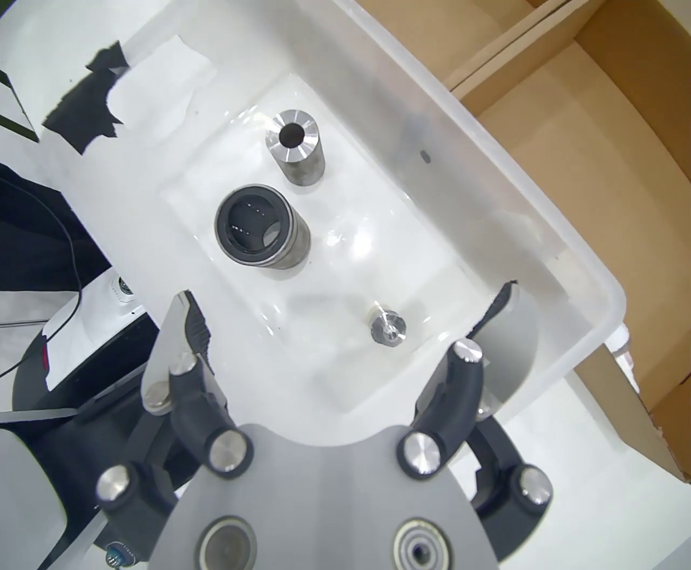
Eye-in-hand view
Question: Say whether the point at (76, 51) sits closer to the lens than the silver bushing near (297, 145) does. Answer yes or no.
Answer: No

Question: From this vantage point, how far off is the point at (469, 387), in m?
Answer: About 0.074 m

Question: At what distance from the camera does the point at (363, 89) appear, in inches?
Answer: About 6.7 in

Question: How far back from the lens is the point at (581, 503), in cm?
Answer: About 21.3 cm

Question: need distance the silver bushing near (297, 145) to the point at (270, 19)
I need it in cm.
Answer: About 9.4 cm

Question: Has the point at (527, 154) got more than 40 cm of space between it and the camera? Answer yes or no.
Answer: No

